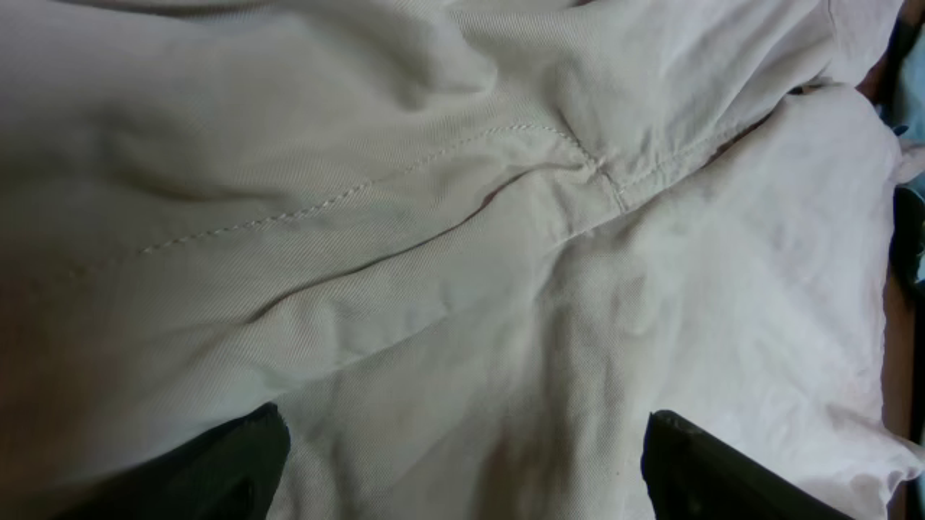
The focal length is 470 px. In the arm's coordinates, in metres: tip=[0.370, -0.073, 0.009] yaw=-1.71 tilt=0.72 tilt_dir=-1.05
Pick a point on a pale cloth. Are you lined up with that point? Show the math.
Pale cloth: pixel (370, 214)
Spot straight below the gripper: (411, 399)
Error right in the image ≈ -0.010 m
Error up in the image ≈ 0.044 m
Image right, in the arm's axes = (cos(yaw), sin(yaw)) = (cos(-1.71), sin(-1.71)) = (-0.139, -0.990)
Image up, in the arm's axes = (-sin(yaw), cos(yaw)) = (0.990, -0.139)
Move = error right · image right + error up · image up = -0.010 · (-0.139, -0.990) + 0.044 · (0.990, -0.139) = (0.045, 0.004) m
New position = tip + move = (0.370, -0.073) + (0.045, 0.004) = (0.415, -0.069) m
Length of the move = √(0.045² + 0.004²) = 0.045 m
Lined up (within 0.02 m)? 0.045 ≥ 0.02, so no
